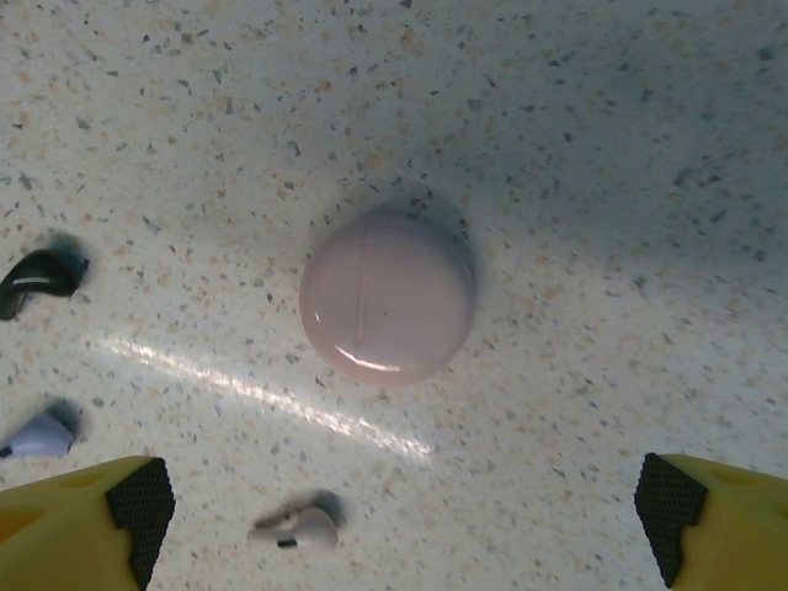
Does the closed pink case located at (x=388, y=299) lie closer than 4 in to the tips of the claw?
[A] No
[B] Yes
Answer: [B]
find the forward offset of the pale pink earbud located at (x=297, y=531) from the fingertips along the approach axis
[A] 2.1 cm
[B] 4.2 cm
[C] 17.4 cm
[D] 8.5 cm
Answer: [B]
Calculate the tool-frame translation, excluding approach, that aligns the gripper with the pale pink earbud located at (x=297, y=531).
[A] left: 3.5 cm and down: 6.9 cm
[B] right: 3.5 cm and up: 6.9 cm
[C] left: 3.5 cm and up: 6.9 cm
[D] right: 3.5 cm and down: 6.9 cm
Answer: [A]
